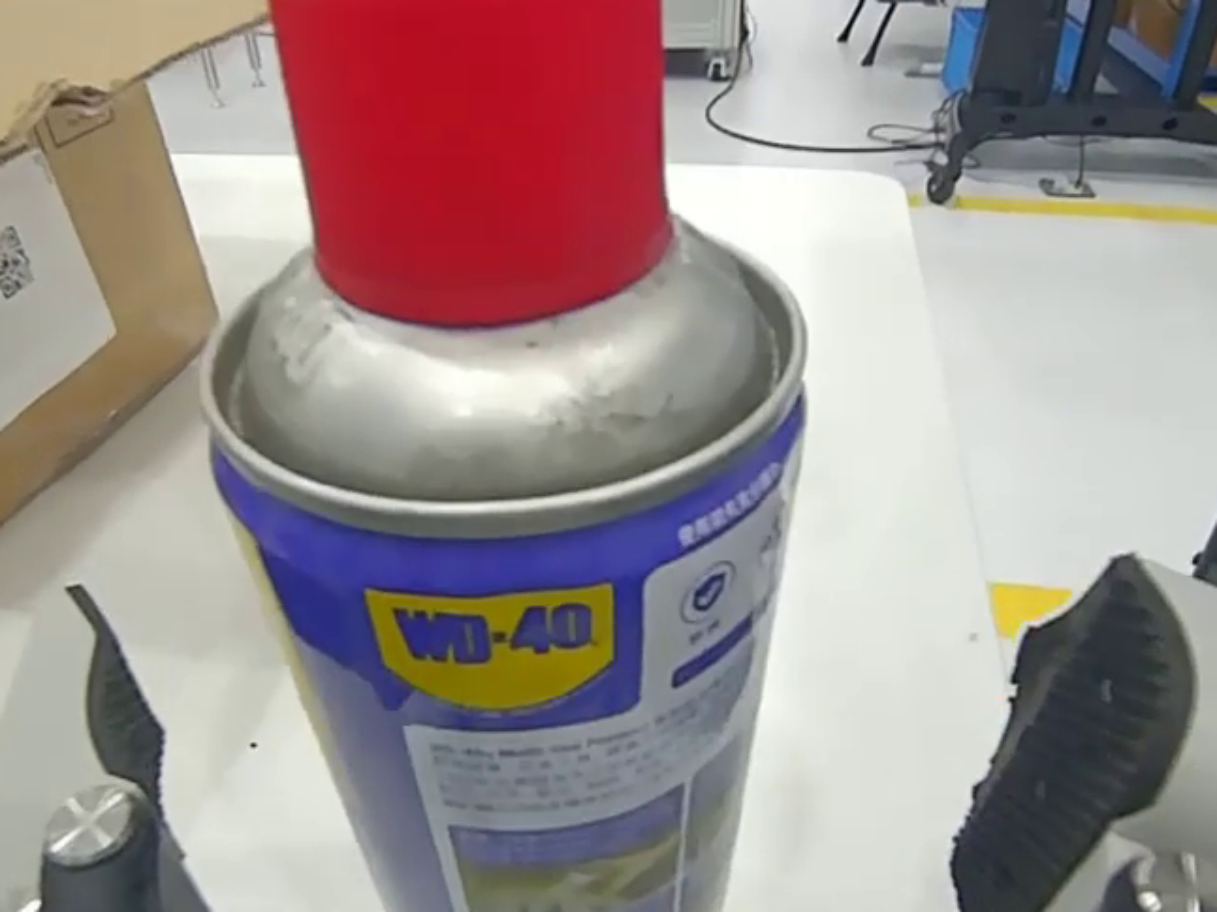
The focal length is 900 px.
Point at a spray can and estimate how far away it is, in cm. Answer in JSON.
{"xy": [508, 427], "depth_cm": 7.7}
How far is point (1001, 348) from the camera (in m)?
1.684
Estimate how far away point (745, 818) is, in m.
0.219
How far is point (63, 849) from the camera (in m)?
0.076
